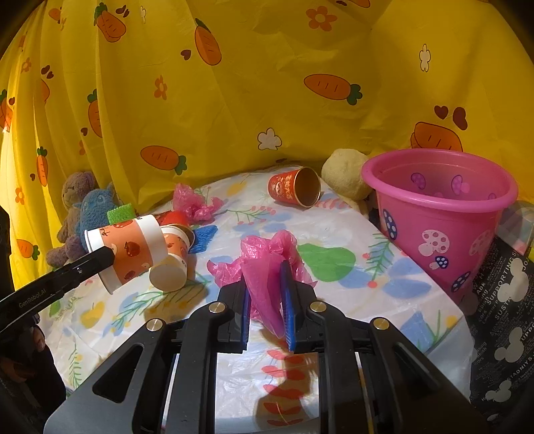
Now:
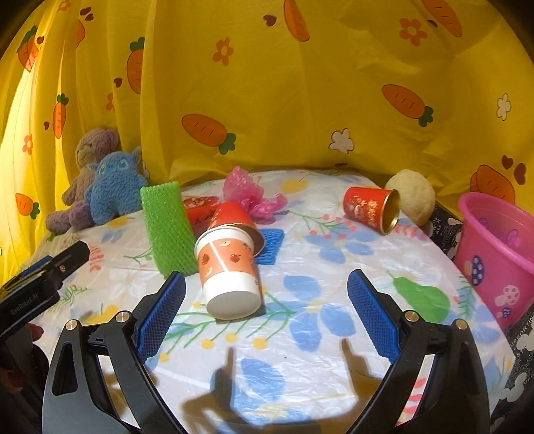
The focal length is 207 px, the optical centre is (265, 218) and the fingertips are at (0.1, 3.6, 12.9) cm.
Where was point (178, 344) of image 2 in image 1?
[136, 314]
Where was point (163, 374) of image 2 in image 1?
[125, 335]
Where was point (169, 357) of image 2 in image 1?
[130, 323]
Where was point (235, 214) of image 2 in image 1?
[174, 219]
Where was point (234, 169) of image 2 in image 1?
[177, 186]
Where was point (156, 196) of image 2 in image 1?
[116, 215]
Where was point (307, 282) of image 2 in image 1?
[225, 259]
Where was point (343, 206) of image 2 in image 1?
[270, 195]
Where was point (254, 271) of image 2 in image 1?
[182, 255]
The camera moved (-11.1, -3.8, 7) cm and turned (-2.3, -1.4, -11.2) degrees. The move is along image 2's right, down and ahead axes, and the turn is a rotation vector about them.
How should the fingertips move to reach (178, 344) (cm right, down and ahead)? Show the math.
Match in image 1: (136, 314)
Lens distortion: too large to triangulate
Depth ≈ 16.5 cm
Right of the camera ≈ -8.7 cm
Down from the camera ≈ 12.6 cm
From the fingertips = (right, down, depth) − fingertips = (-8.7, 12.6, 16.5) − (0.1, 3.6, 12.9) = (-8.8, 9.0, 3.6) cm
Between the fingers? no
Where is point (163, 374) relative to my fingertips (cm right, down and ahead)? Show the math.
Match in image 1: (125, 335)
Lens distortion: too large to triangulate
Depth ≈ 13.3 cm
Right of the camera ≈ -9.5 cm
Down from the camera ≈ 14.5 cm
From the fingertips = (right, down, depth) − fingertips = (-9.5, 14.5, 13.3) − (0.1, 3.6, 12.9) = (-9.6, 10.9, 0.4) cm
Between the fingers? no
